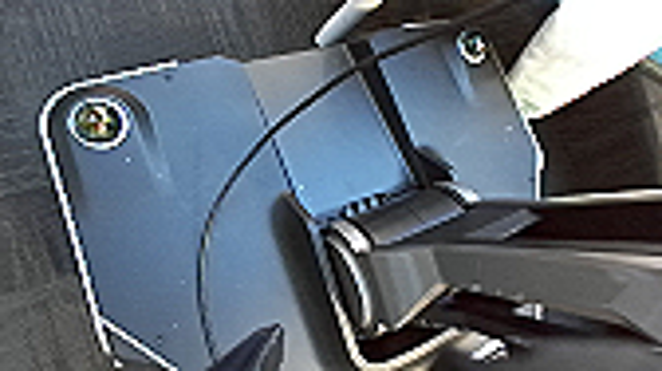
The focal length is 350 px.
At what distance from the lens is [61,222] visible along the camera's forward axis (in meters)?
0.569

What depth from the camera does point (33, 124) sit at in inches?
22.07
